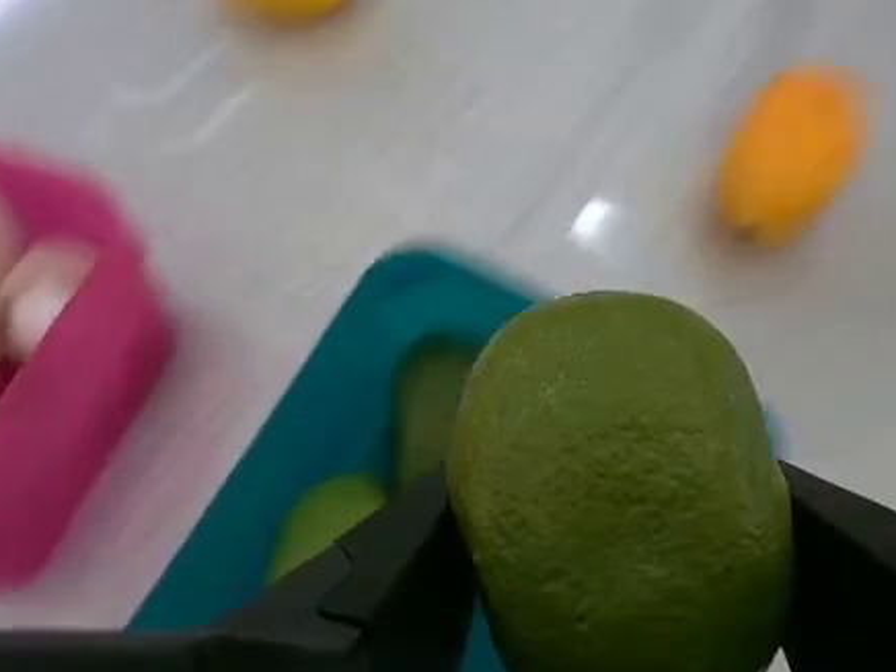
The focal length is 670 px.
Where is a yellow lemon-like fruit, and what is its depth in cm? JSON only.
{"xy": [792, 157], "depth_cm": 24.6}
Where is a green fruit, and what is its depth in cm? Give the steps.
Location: (623, 496)
Opposite edges: (478, 566), (780, 472)
Size in the image = sqrt((780 - 478)^2 + (566 - 472)^2) = 316 px
True size ≈ 3.7 cm
Distance = focal length * true size / size in the image = 670 * 3.7 / 316 = 7.8 cm
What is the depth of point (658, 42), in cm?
31.6
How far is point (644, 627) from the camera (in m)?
0.072
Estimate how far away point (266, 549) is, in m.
0.185
